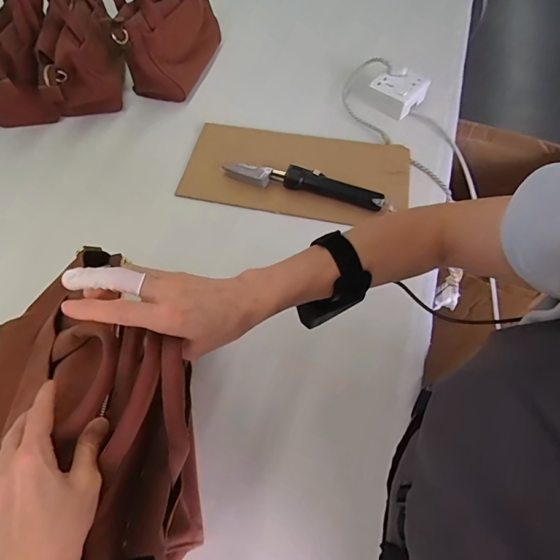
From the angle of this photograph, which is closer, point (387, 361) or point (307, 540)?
point (307, 540)

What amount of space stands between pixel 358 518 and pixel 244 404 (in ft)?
0.599

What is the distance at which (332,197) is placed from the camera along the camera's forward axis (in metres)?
0.653

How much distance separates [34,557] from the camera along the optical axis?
0.759 ft

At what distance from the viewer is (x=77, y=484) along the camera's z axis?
26.9 cm

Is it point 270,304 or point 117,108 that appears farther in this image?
point 117,108

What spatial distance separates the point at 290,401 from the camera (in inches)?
20.60

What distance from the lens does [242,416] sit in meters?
0.512

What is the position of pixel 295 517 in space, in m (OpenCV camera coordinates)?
(0.017, 0.275, 0.476)

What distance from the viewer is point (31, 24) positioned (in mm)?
630

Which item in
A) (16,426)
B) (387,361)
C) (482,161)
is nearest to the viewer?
(16,426)

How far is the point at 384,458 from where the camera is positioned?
503mm

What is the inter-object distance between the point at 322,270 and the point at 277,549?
0.325 meters

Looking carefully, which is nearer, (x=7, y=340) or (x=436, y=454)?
(x=436, y=454)

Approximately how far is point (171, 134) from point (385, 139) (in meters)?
0.447

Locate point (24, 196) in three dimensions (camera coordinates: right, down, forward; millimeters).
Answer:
(-566, -184, 819)

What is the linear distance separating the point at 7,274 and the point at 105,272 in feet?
2.402

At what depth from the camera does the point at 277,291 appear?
1.112 feet

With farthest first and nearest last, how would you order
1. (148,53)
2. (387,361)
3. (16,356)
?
(148,53), (387,361), (16,356)

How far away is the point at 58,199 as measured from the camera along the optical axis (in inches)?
32.97

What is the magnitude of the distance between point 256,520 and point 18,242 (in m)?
0.766

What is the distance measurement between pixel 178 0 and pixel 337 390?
80.6cm

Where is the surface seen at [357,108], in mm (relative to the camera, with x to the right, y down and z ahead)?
(158, -352, 792)
